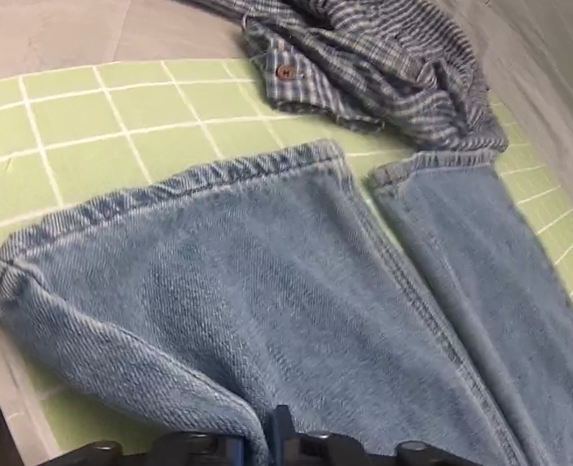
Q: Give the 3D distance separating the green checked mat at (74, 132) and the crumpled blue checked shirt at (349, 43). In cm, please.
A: 22.4
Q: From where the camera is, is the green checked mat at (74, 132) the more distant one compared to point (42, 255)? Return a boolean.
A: True
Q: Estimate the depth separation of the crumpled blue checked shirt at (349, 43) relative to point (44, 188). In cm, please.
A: 14.8
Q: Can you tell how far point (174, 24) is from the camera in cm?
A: 30.6
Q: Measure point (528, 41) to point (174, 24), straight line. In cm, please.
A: 55.3
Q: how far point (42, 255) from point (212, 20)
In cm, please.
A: 26.6
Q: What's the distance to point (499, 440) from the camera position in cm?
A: 22.4
